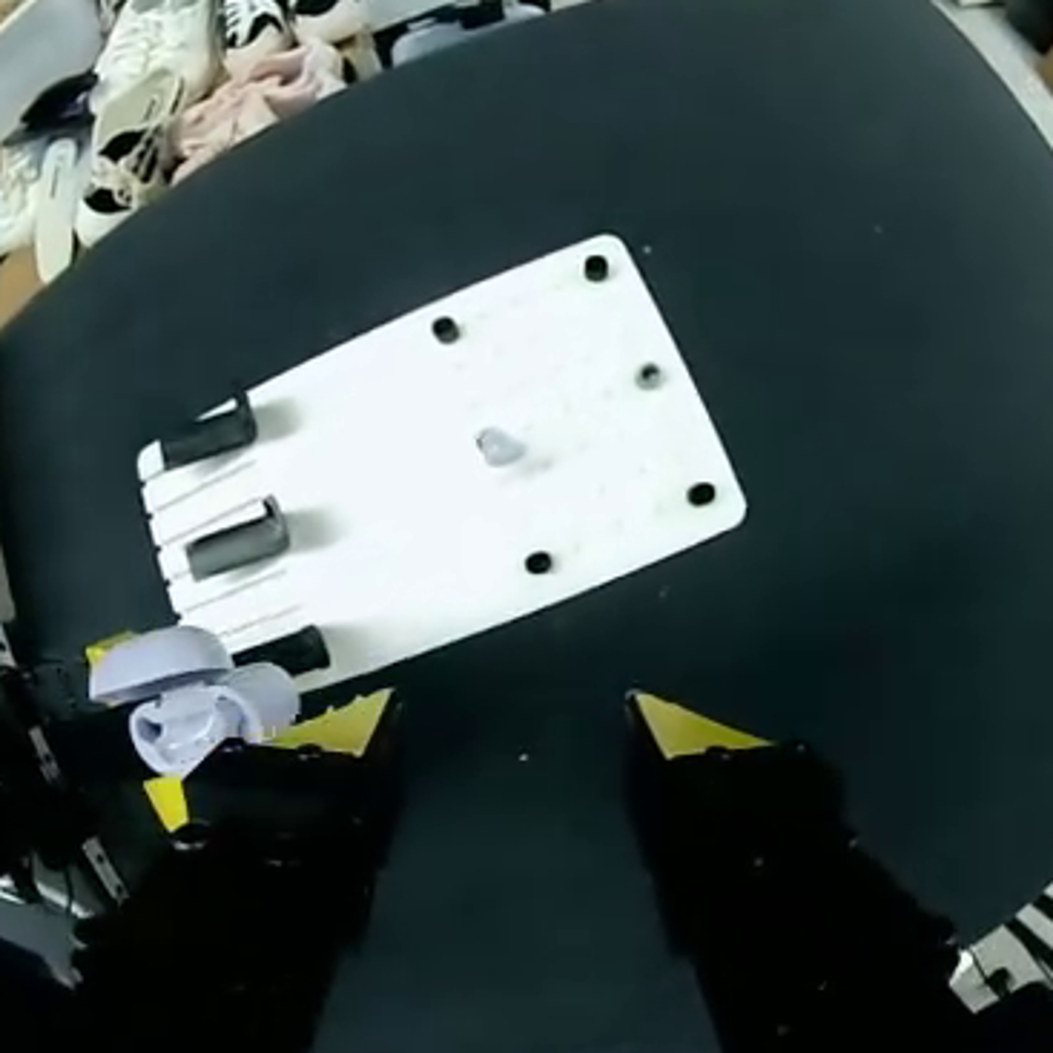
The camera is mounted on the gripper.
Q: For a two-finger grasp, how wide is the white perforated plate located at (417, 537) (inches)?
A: Maybe 6.2 in.
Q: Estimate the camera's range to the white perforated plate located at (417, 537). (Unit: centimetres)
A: Approximately 28.5 cm.
